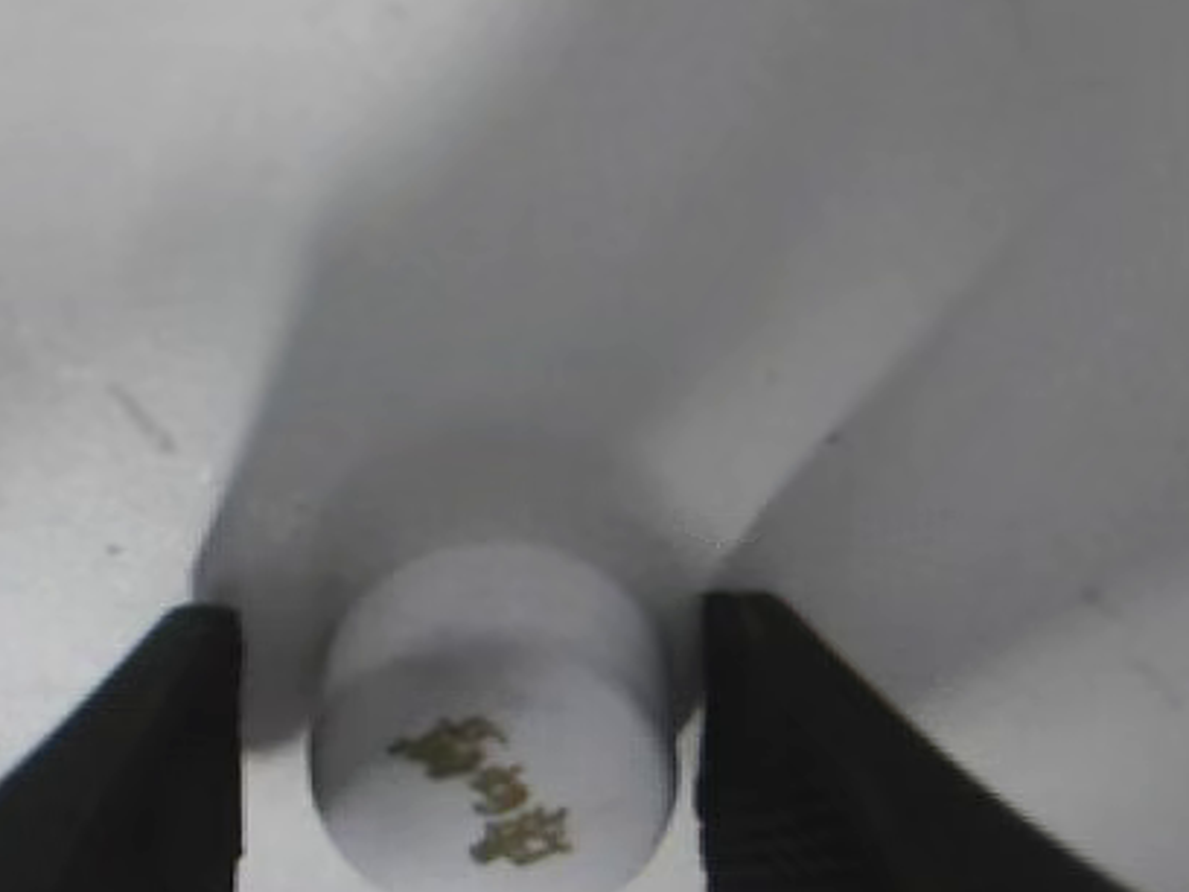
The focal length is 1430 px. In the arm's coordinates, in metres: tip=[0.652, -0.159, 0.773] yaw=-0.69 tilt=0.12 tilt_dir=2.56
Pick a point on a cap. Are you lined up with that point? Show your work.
Cap: pixel (493, 750)
Where the gripper would land: (479, 705)
Offset right in the picture ≈ 0.003 m
Offset up in the picture ≈ 0.009 m (as if seen from straight overhead; perspective puts the point's pixel below the landing spot)
Picture right, in the arm's axes = (cos(yaw), sin(yaw)) = (cos(-0.69), sin(-0.69)) = (0.771, -0.637)
Picture up, in the arm's axes = (-sin(yaw), cos(yaw)) = (0.637, 0.771)
Move = offset right × picture right + offset up × picture up = 0.003 × (0.771, -0.637) + 0.009 × (0.637, 0.771) = (0.008, 0.005) m
Target = tip + move = (0.652, -0.159) + (0.008, 0.005) = (0.660, -0.154) m
Distance to move = √(0.008² + 0.005²) = 0.009 m
Lined up (within 0.02 m)? 0.009 < 0.02, so yes
